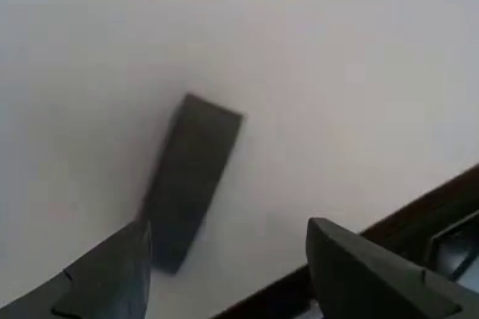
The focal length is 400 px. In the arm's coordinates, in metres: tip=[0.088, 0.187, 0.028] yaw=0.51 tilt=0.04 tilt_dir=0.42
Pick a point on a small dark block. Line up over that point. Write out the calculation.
Small dark block: at (193, 179)
Spot straight below the gripper: (221, 191)
Offset right in the picture ~ -0.009 m
Offset up in the picture ~ 0.004 m
Picture right, in the arm's axes = (cos(yaw), sin(yaw)) = (cos(0.51), sin(0.51)) = (0.873, 0.488)
Picture up, in the arm's axes = (-sin(yaw), cos(yaw)) = (-0.488, 0.873)
Move = offset right * picture right + offset up * picture up = -0.009 * (0.873, 0.488) + 0.004 * (-0.488, 0.873) = (-0.010, -0.001) m
New position = tip + move = (0.088, 0.187) + (-0.010, -0.001) = (0.078, 0.186) m
Distance to move = sqrt((-0.010)**2 + (-0.001)**2) = 0.010 m
Lined up before the move (within 0.02 m)? 0.010 < 0.02, so yes
